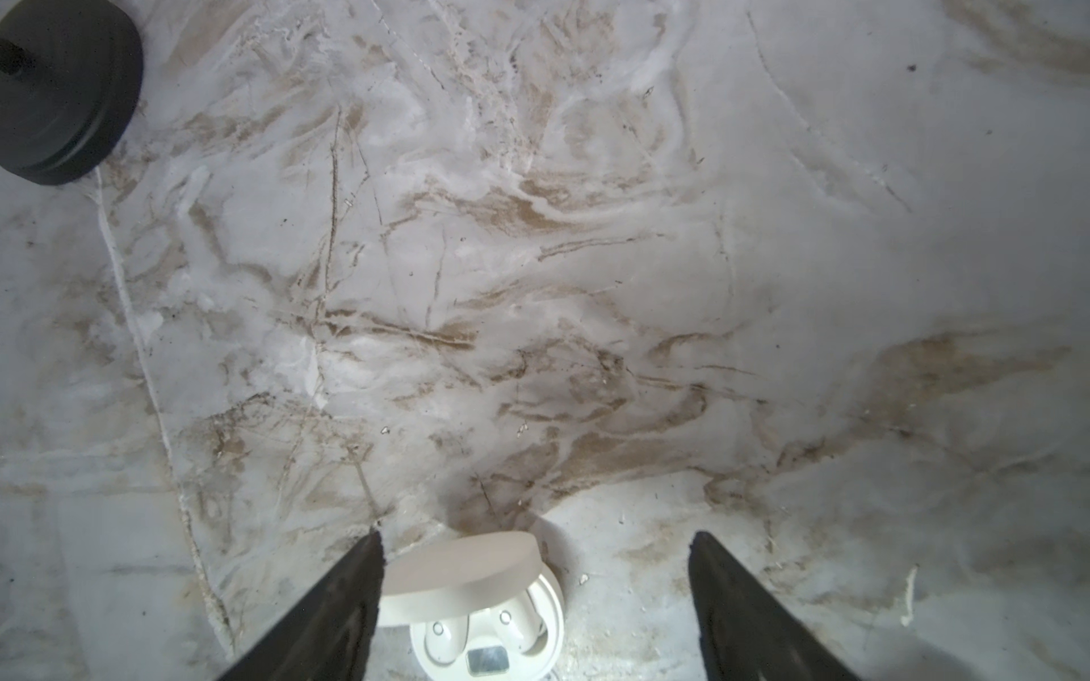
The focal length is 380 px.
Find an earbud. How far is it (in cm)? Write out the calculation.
Position in the image: (448, 632)
Endpoints: (425, 640), (466, 640)
Size in pixels = 466 - 425 = 41 px
Real size: about 1.5 cm
Depth = focal length * real size / size in pixels = 380 * 1.5 / 41 = 13.9 cm
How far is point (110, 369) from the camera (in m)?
0.212
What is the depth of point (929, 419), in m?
0.135
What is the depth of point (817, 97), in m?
0.154
